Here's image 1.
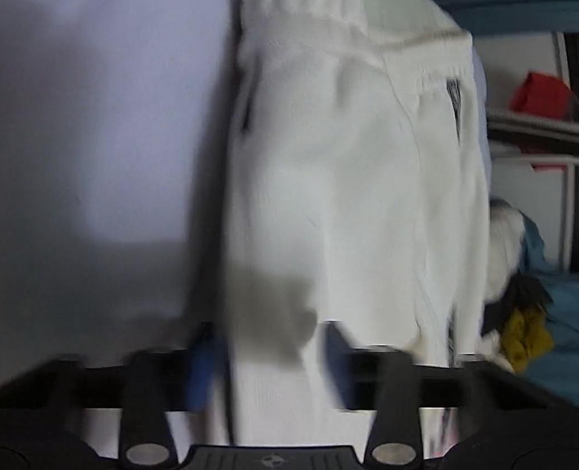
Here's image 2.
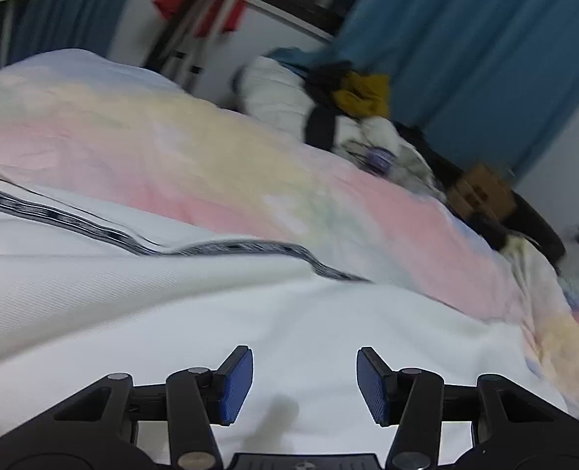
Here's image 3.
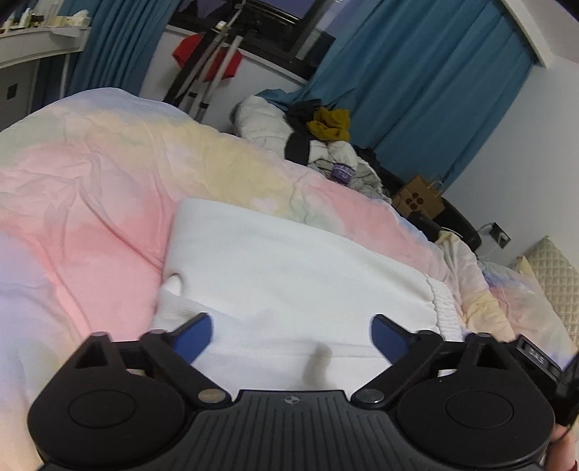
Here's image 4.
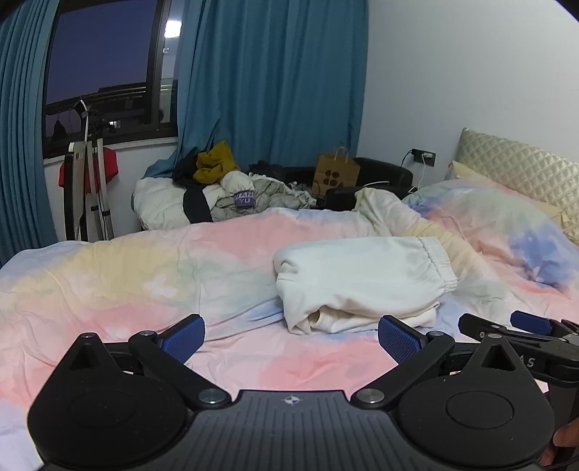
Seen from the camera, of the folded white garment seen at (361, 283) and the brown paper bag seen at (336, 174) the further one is the brown paper bag.
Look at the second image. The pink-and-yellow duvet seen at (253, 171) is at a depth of 59cm.
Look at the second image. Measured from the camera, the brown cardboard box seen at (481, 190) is 171cm away.
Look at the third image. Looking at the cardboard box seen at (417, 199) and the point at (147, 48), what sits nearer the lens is the point at (147, 48).
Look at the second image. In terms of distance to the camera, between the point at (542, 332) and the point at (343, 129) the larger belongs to the point at (343, 129).
